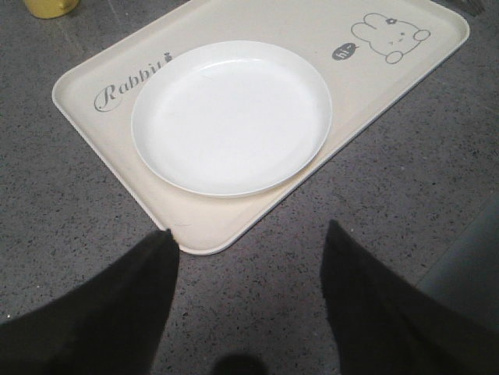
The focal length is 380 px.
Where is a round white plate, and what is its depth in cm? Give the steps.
Pixel: (232, 117)
Endpoints: (132, 118), (330, 118)
Size in the image = 330 − 132 = 198 px
Real size ≈ 18.2 cm
Depth = focal length × real size / size in the image = 380 × 18.2 / 198 = 34.9 cm
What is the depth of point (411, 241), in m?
0.293
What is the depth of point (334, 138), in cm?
34.6
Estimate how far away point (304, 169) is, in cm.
32.7
